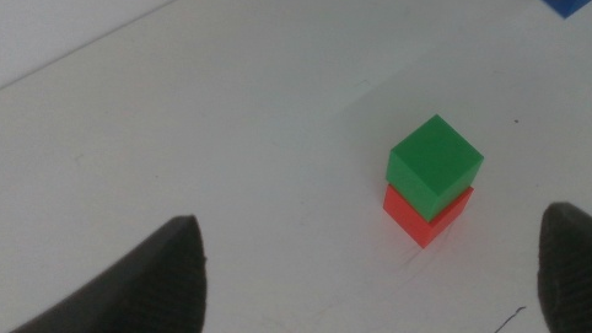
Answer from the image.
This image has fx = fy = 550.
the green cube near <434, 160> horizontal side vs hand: Right
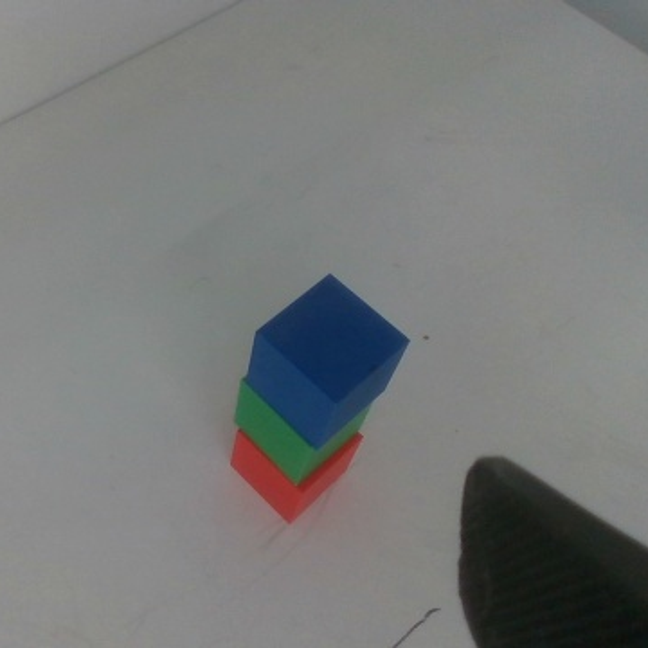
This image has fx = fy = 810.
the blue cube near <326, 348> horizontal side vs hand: Right
